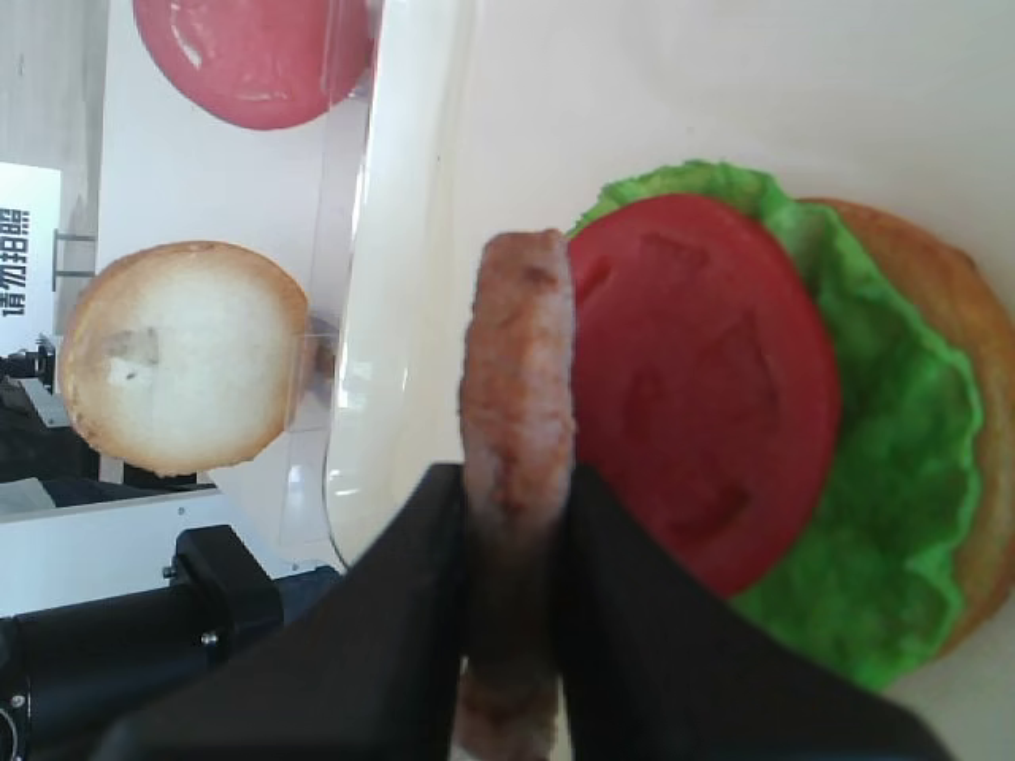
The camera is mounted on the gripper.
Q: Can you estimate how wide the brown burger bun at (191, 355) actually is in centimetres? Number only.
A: 8.6
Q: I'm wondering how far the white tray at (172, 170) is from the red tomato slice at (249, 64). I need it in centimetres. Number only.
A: 25.8
